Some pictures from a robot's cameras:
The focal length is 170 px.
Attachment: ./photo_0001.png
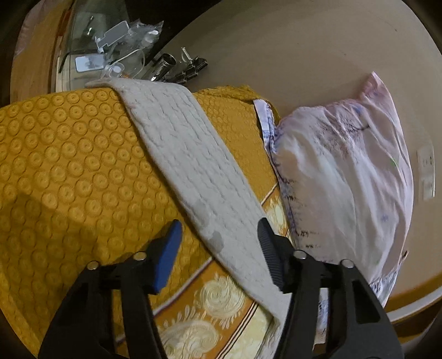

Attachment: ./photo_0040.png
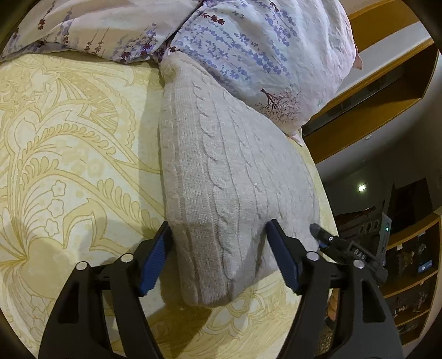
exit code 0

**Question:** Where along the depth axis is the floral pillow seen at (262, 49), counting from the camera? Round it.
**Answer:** 18 centimeters

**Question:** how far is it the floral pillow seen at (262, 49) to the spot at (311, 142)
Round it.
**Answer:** 153 centimeters

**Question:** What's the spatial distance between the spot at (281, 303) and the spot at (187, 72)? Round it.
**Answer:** 28 centimeters

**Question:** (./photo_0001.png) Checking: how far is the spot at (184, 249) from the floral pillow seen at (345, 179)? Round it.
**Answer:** 29 centimeters

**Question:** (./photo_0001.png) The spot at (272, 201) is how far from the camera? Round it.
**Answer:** 28 centimeters

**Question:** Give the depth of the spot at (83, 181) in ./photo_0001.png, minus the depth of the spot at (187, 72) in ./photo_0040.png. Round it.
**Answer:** -8 centimeters

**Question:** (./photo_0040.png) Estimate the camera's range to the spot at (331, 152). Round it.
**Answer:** 131 centimeters

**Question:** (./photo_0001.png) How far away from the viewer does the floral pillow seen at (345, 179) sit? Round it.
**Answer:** 25 centimeters

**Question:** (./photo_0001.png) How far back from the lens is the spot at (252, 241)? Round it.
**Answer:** 18 centimeters

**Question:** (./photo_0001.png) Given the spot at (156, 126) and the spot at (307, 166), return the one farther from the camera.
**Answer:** The spot at (307, 166)

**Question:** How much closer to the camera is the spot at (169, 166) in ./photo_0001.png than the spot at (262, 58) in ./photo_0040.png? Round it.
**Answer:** 7 centimeters

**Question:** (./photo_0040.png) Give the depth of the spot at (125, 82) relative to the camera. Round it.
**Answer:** 14 centimeters

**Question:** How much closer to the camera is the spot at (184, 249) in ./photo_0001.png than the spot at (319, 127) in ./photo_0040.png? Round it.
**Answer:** 126 centimeters

